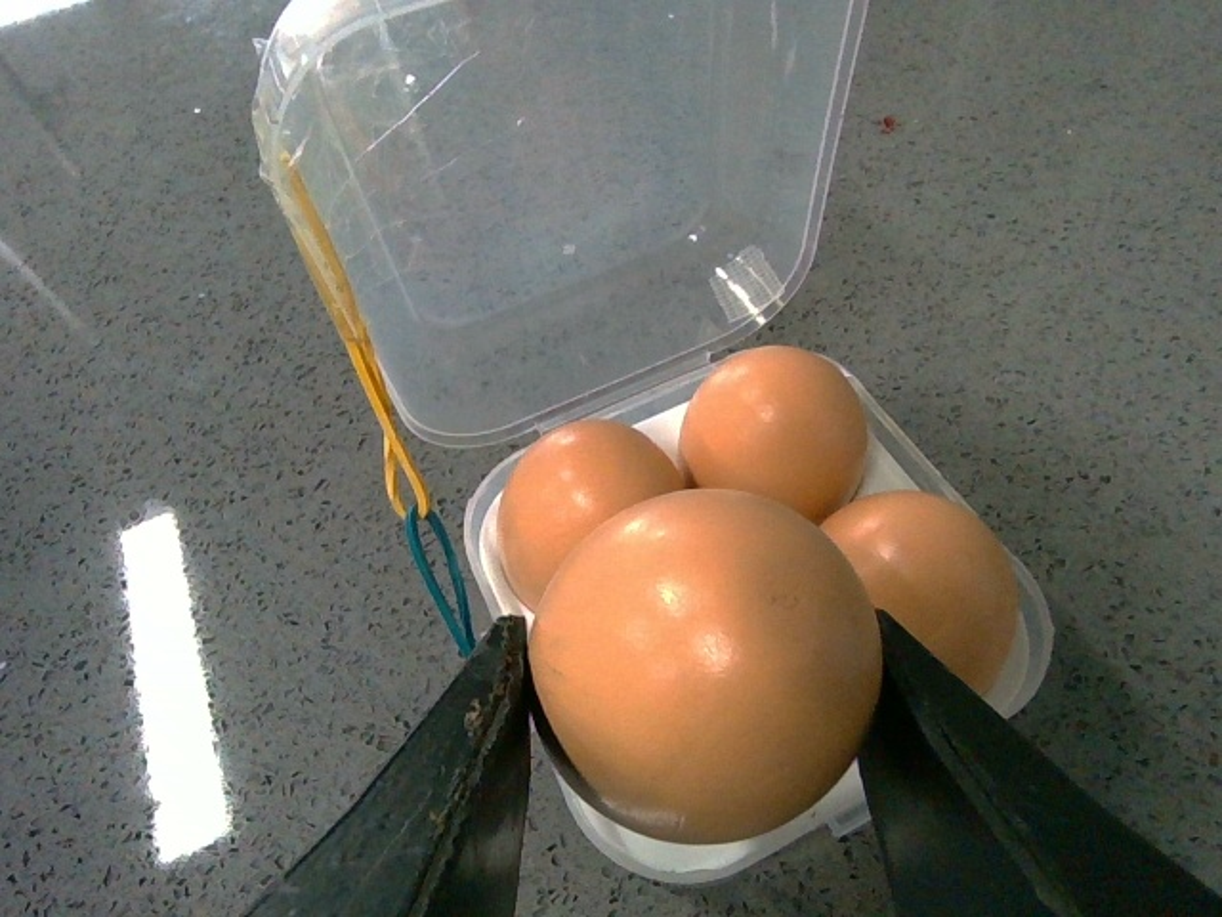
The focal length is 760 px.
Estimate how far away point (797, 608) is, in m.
0.081
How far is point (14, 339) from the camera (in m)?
0.277
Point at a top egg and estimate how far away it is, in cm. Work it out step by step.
Location: (774, 425)
Edge pixels: (691, 400), (865, 452)
Size in pixels = sqrt((865 - 691)^2 + (452 - 400)^2) = 182 px
Actual size ≈ 3.8 cm
Depth = focal length * actual size / size in pixels = 760 * 3.8 / 182 = 15.9 cm
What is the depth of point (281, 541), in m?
0.215
